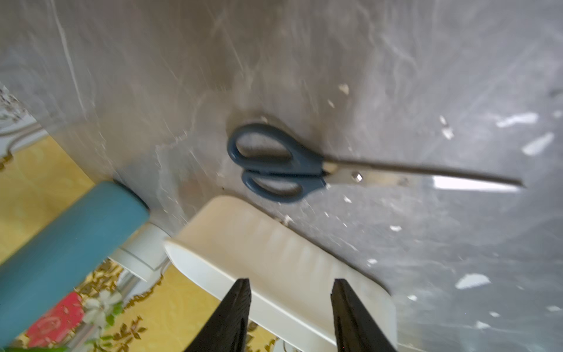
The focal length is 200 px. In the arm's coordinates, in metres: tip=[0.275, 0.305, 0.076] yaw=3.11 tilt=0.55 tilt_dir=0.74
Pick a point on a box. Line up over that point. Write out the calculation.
Box: at (274, 244)
Where the gripper would land: (330, 180)
Gap right in the image: about -0.034 m
Gap up in the image: about -0.070 m
Image right, in the arm's axes = (cos(yaw), sin(yaw)) = (cos(3.11), sin(3.11)) = (-1.000, 0.032)
Image up, in the arm's axes = (-sin(yaw), cos(yaw)) = (-0.032, -1.000)
Move = gap right * image right + gap up * image up = -0.034 * (-1.000, 0.032) + (-0.070) * (-0.032, -1.000) = (0.036, 0.069) m
Target = tip + move = (0.275, 0.305) + (0.036, 0.069) = (0.311, 0.374) m
Distance to move = sqrt(0.036^2 + 0.069^2) = 0.078 m
Lined up before moving (within 0.02 m)? 0.078 >= 0.02, so no
